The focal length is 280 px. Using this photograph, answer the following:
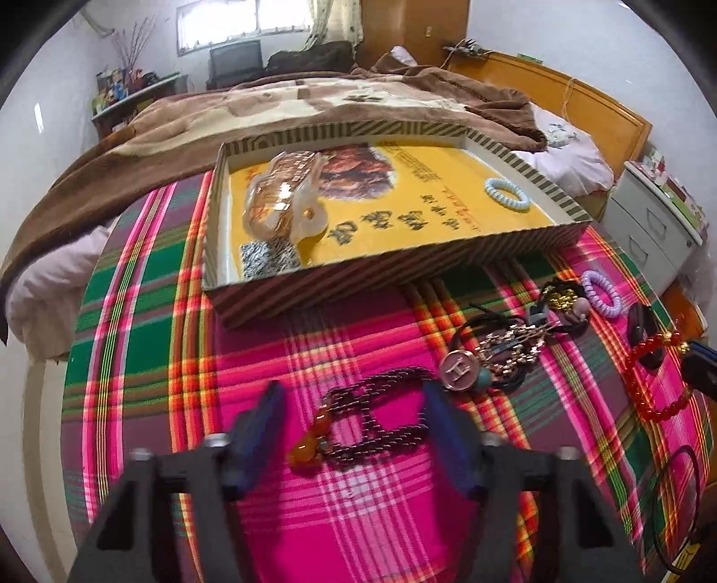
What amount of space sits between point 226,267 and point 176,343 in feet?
0.198

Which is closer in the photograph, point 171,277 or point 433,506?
point 433,506

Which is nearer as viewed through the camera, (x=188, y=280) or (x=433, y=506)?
(x=433, y=506)

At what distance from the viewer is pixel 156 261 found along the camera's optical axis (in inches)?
6.84

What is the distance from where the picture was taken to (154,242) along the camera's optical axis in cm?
18.8

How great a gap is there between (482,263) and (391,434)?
13.1cm

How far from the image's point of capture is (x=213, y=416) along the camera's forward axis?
114 millimetres

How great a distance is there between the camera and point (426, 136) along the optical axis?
0.305 metres

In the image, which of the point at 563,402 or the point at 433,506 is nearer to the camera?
the point at 433,506

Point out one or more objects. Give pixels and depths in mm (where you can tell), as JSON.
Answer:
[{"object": "light blue coil band", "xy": [506, 192]}, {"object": "yellow floor", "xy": [388, 233], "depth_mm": 189}, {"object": "lilac coil band", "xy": [602, 294]}]

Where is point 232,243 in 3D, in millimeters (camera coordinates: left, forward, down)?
(89, 182, -51)

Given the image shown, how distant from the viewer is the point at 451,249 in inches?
5.77

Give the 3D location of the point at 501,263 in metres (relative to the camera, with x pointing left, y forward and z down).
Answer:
(-0.109, 0.184, -0.037)

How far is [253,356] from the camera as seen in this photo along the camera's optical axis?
0.441 ft

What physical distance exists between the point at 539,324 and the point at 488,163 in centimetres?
26.4

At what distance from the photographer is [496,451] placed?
6.8 cm

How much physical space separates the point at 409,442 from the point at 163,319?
0.158m

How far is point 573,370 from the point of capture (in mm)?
133
